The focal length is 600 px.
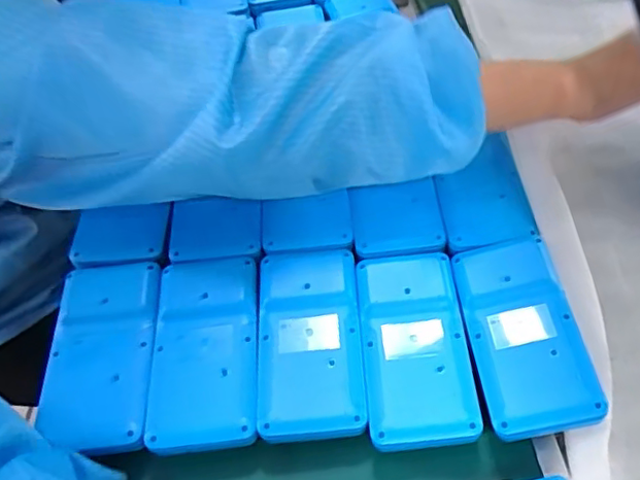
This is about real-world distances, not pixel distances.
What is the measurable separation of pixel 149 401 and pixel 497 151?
1.065 ft

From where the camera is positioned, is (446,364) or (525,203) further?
(525,203)

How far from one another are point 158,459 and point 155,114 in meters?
0.224

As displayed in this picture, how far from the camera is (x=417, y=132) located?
1.331 feet

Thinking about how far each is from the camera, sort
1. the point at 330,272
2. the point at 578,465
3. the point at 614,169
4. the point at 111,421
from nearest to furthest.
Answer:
the point at 578,465, the point at 111,421, the point at 330,272, the point at 614,169

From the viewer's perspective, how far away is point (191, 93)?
0.408 m

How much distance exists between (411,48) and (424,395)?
23.2 centimetres

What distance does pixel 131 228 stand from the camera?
47.5cm

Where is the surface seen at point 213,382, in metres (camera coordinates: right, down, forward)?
(-0.069, 0.094, 0.400)

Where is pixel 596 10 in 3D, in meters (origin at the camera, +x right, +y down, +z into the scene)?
(0.308, -0.256, 0.653)

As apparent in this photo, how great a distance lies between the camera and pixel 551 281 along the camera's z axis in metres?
0.406

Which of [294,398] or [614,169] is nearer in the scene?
[294,398]

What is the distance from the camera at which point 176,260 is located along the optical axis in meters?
0.467

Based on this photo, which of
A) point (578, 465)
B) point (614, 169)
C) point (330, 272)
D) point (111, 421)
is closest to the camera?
point (578, 465)

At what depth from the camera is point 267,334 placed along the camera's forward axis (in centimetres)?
41.5

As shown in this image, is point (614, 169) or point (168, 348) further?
point (614, 169)

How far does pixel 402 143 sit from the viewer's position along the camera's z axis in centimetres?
41.7

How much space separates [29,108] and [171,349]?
0.183 metres

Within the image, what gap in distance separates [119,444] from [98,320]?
0.094m

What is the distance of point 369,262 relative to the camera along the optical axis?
44.5 cm

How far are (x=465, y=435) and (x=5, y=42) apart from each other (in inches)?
14.73

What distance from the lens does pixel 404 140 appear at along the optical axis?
0.414 meters

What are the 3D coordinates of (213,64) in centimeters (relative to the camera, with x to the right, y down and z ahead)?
(-7.1, -11.8, 41.3)
